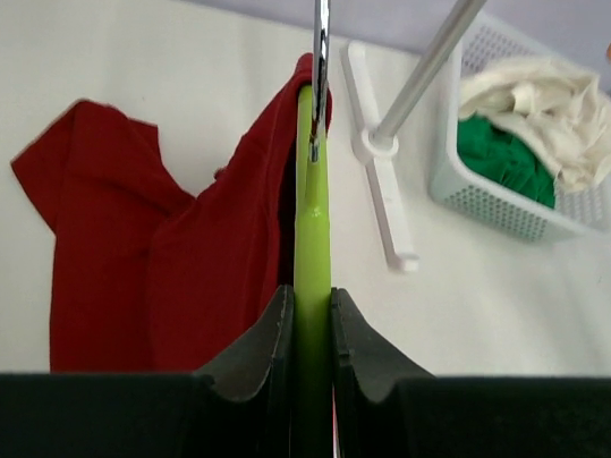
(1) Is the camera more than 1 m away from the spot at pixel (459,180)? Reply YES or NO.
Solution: NO.
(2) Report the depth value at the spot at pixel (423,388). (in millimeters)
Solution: 35 mm.
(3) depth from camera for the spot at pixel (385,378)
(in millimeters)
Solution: 74 mm.
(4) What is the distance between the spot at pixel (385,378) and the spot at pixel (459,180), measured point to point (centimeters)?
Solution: 49.9 cm.
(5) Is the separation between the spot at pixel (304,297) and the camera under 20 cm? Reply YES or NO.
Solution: YES.
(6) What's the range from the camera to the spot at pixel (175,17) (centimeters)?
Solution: 60.7 cm.
